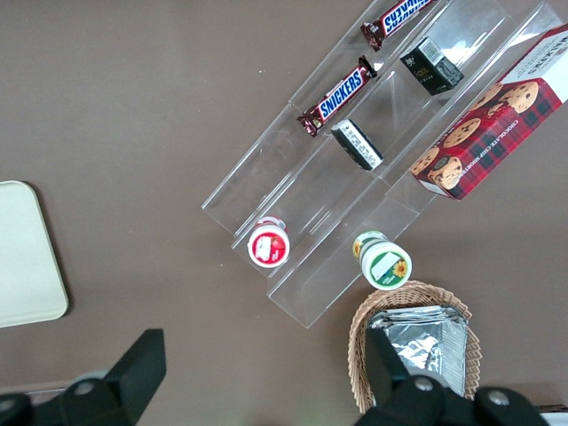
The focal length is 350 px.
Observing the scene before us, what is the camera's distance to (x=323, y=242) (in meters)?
0.585

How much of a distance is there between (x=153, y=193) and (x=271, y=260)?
0.913ft

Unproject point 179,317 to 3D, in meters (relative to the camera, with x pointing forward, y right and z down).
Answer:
(0.638, -0.198, 0.193)

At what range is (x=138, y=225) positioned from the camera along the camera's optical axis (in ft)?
1.987

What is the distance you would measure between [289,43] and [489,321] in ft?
1.978

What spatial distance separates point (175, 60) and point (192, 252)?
31.5 cm

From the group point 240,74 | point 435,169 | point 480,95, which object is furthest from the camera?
point 240,74

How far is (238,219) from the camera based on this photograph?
24.00 inches

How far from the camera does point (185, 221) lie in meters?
0.606

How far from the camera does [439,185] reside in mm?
360

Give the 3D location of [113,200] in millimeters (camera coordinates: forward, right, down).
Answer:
(596, -297, -17)

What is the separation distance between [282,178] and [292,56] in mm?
196

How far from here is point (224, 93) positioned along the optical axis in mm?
568

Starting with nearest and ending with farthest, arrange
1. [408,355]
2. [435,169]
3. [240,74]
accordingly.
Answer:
[435,169]
[240,74]
[408,355]

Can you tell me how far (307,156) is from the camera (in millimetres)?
588

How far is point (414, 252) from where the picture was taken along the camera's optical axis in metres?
0.620

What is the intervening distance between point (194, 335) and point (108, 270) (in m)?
0.191

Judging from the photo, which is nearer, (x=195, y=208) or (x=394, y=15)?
(x=394, y=15)

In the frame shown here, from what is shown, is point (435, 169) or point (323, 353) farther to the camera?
point (323, 353)

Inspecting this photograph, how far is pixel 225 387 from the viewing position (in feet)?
2.181

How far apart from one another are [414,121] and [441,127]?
5.4 cm

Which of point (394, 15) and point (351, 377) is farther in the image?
point (351, 377)

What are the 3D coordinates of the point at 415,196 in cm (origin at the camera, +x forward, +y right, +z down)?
(52.5, 18.8, -2.1)
